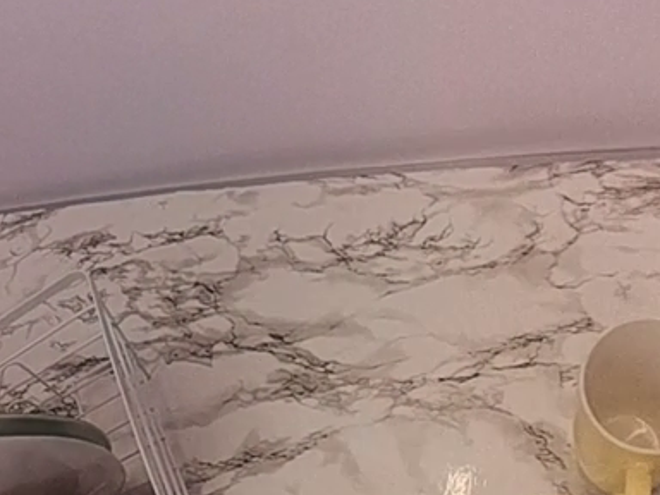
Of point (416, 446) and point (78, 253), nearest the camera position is point (416, 446).
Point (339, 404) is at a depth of 0.43 m.
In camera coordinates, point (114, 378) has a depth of 0.50 m.
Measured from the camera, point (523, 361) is 0.41 m away.
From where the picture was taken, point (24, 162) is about 0.72 m away.
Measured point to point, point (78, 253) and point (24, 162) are 0.18 m apart.
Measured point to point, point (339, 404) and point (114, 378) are 0.21 m apart.
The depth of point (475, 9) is 0.46 m.
